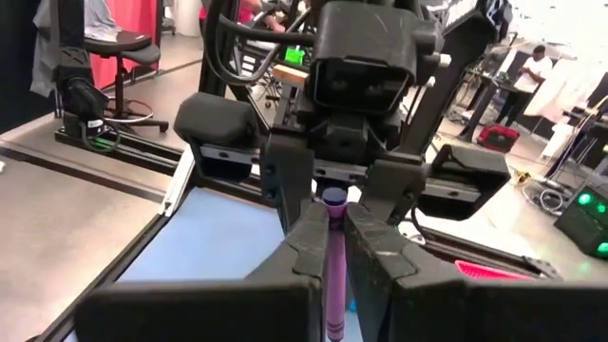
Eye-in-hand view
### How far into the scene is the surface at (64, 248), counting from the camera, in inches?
51.0 in

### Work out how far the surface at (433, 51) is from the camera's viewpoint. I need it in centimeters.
14.7 cm

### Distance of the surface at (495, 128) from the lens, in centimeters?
417.8 cm

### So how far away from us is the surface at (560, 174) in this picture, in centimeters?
353.9 cm

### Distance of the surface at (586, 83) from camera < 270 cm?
no

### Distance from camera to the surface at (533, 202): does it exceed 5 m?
no

